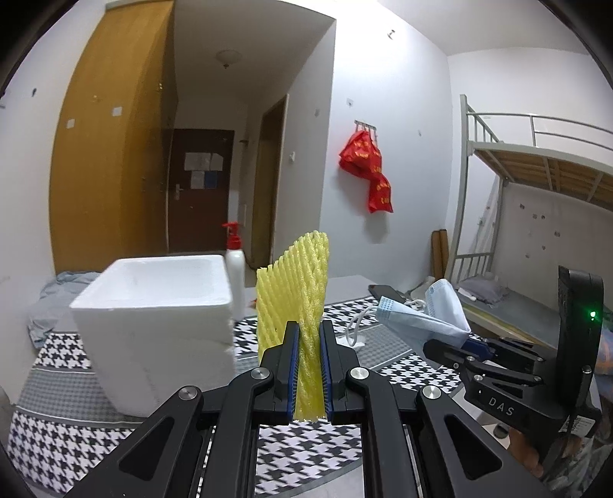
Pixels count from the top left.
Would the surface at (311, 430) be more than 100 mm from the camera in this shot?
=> yep
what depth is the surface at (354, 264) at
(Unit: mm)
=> 1782 mm
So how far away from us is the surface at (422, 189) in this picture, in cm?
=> 193.3 cm
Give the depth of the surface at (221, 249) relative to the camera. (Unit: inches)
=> 151.8 in
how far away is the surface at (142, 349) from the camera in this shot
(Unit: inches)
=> 7.0 in
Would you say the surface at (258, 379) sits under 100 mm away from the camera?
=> yep
